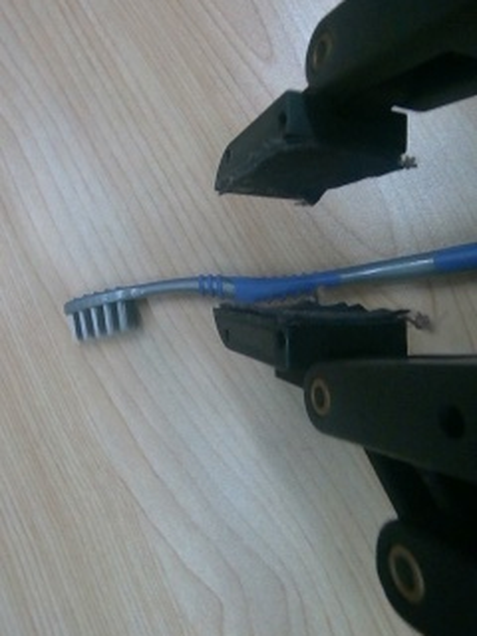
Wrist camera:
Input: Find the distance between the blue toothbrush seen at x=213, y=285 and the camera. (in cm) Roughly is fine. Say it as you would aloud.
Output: Sixteen centimetres.
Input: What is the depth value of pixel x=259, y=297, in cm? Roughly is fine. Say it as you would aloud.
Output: Fifteen centimetres.
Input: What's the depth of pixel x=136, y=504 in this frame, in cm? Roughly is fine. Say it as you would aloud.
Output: Seventeen centimetres.
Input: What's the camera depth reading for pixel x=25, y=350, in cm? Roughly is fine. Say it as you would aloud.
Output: Eighteen centimetres.
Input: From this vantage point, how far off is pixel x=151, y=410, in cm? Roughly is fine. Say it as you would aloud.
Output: Seventeen centimetres.
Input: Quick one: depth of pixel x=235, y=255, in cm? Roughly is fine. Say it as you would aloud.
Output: Sixteen centimetres.
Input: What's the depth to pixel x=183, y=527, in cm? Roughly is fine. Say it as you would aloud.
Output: Seventeen centimetres.
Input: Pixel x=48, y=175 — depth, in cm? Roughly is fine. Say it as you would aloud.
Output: Eighteen centimetres.
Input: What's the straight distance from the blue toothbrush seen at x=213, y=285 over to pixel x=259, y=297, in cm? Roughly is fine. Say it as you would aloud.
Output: Two centimetres.
